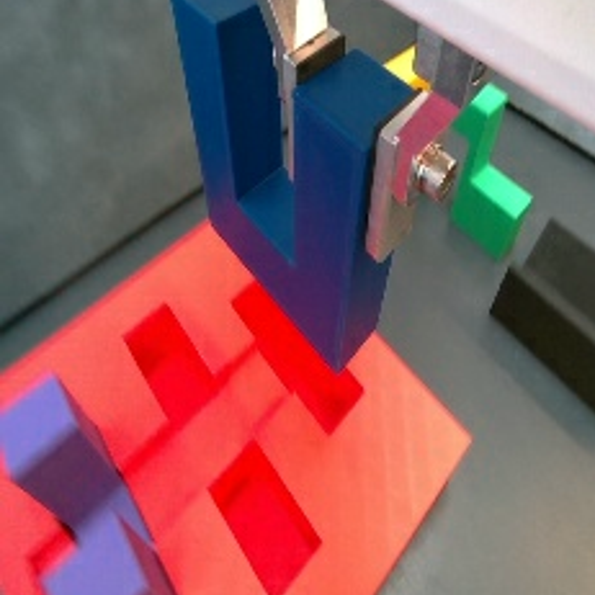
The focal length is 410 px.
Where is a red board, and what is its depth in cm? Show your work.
Pixel: (279, 475)
Endpoints: (115, 291), (382, 577)
Span in the image = √((382 − 115)² + (577 − 291)²) = 391 px
Physical span ≈ 23.0 cm
Distance from the camera = focal length × physical span ÷ span in the image = 410 × 23.0 ÷ 391 = 24.1 cm
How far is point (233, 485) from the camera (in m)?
0.262
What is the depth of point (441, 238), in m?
0.405
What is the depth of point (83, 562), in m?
0.162
